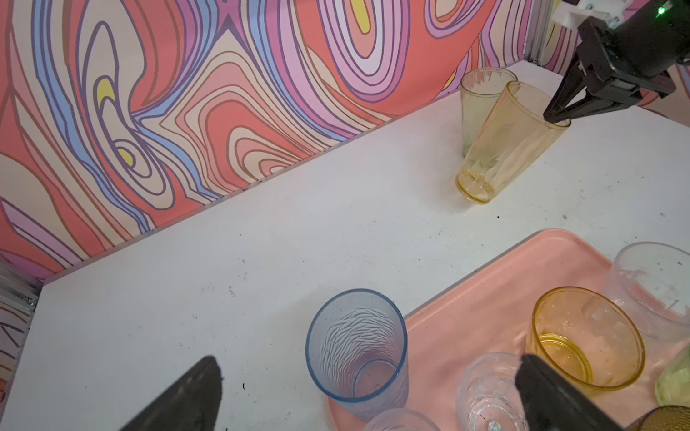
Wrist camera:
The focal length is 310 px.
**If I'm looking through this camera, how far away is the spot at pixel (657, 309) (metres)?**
Depth: 0.314 metres.

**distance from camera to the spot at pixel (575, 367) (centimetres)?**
Estimated at 31.4 centimetres.

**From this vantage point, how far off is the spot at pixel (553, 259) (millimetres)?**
Roughly 389 millimetres from the viewpoint.

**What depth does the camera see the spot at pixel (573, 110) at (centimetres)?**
The depth is 32.2 centimetres.

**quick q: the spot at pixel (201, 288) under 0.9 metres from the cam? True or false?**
True.

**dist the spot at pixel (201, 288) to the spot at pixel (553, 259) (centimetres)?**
51.5 centimetres or so.

